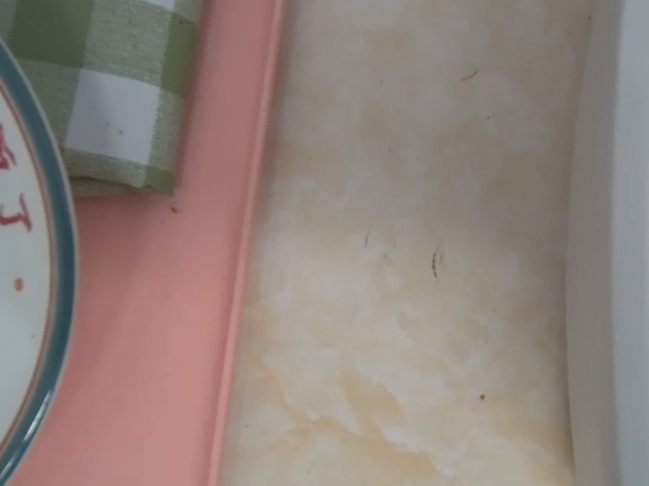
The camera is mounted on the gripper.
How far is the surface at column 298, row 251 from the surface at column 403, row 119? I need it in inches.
2.5 in.
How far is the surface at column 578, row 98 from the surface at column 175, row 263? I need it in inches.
6.6 in.
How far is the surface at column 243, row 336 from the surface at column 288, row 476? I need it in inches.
2.0 in.
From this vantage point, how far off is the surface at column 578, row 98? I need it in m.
0.199 m.
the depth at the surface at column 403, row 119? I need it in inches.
8.1 in.
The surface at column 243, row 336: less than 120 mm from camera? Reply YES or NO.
NO.
